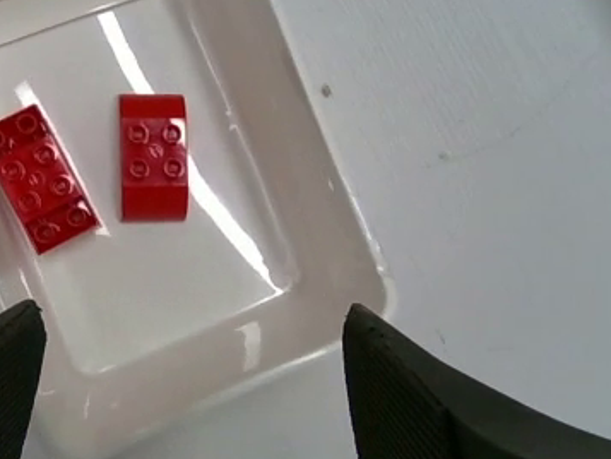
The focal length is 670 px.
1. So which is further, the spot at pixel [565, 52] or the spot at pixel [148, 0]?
The spot at pixel [565, 52].
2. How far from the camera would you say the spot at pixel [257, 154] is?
0.343m.
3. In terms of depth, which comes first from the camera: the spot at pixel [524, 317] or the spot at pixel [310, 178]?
The spot at pixel [310, 178].
